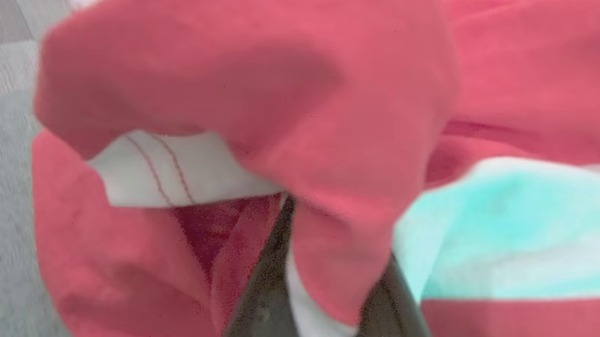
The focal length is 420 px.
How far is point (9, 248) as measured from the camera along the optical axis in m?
0.171

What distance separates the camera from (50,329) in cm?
14.9

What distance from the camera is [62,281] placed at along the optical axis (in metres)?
0.125

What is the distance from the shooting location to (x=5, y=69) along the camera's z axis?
2.767ft

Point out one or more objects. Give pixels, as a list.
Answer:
- clothing (584, 69)

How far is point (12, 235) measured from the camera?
175 millimetres

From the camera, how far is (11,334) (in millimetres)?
149

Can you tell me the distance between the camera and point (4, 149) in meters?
0.210
